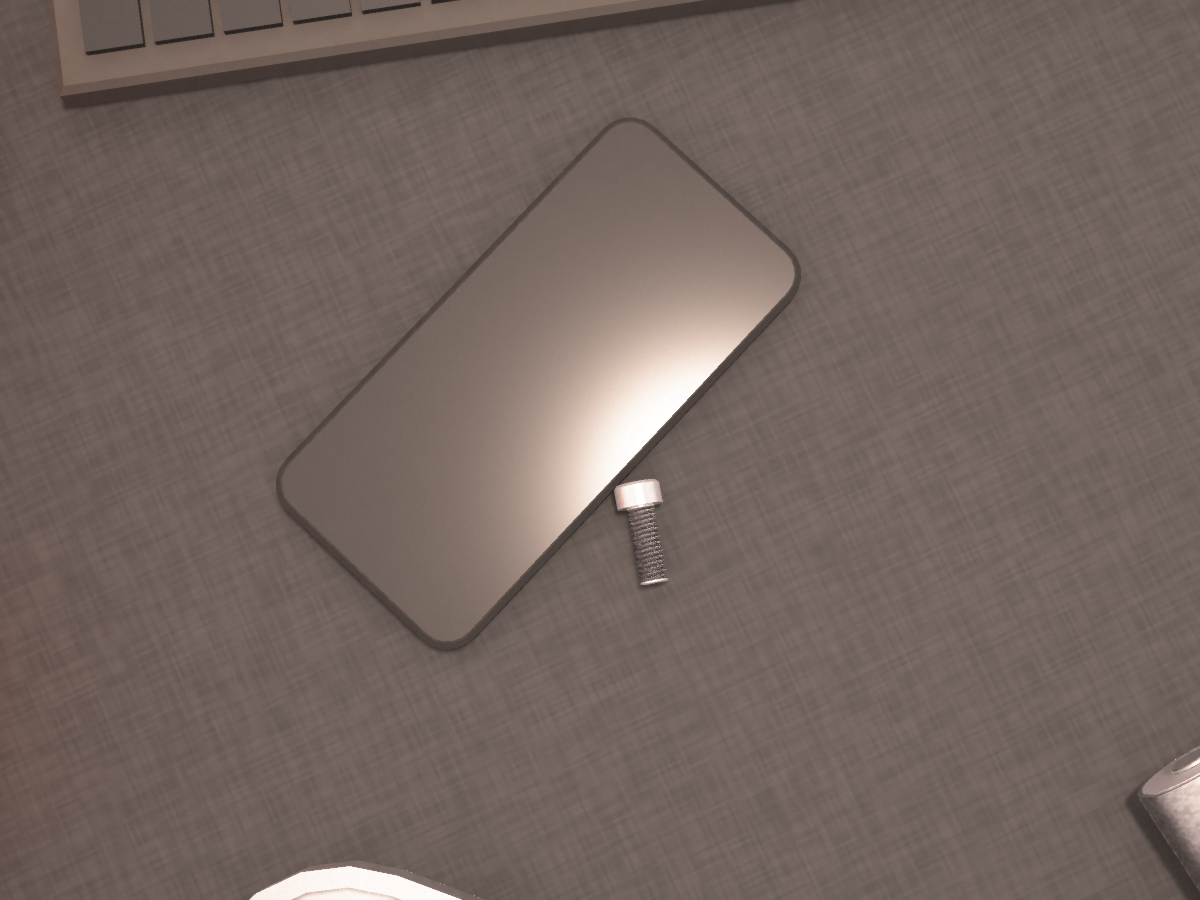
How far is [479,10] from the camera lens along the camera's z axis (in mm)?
499

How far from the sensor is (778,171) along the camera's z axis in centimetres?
50.7

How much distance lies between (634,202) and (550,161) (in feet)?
0.093

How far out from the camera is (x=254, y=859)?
1.593 ft

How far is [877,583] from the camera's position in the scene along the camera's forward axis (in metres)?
0.494

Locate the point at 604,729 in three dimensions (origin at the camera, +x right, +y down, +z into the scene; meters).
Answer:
(0.001, 0.075, 0.489)

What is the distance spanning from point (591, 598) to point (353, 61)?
0.535 ft

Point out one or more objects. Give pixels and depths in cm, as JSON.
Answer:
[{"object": "bolt", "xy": [643, 525], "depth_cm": 48.6}]

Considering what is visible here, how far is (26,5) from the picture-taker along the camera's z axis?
514mm

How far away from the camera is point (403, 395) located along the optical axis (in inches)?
19.37

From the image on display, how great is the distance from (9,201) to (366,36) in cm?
11.0

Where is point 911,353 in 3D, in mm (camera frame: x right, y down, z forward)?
(86, -27, 501)

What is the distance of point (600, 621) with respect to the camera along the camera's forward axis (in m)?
0.493

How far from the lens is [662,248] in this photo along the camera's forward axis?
49.6 cm

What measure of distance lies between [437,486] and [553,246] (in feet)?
0.238
